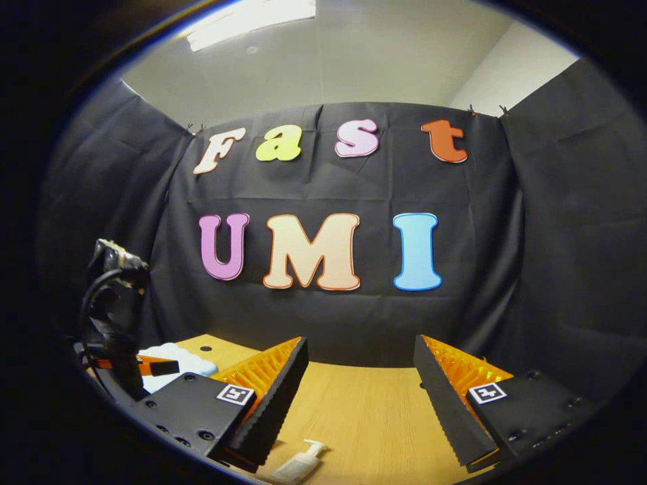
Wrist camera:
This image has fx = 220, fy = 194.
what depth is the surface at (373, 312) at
Roughly 74.2 centimeters.
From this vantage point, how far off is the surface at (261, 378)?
Roughly 8.9 centimeters.
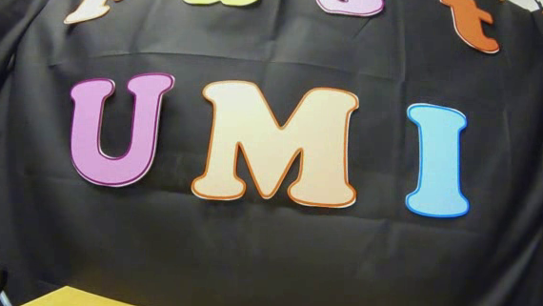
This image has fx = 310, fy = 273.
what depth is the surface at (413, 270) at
Roughly 64.6 centimeters.
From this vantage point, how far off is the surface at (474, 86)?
Roughly 73.0 centimeters.
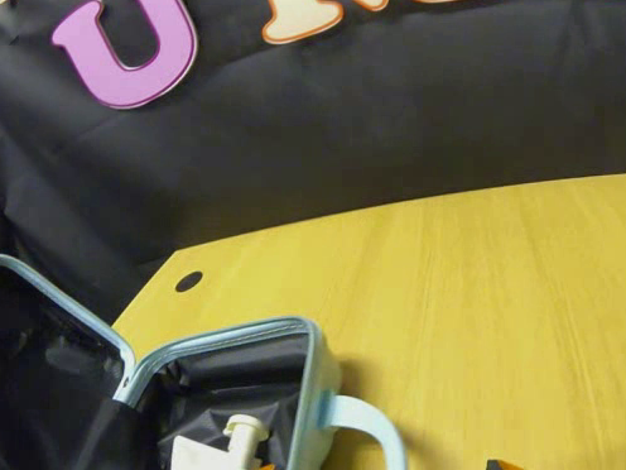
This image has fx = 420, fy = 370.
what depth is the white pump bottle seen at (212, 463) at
Roughly 30.3 centimeters.
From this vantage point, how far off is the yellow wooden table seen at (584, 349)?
Roughly 28.1 centimeters.
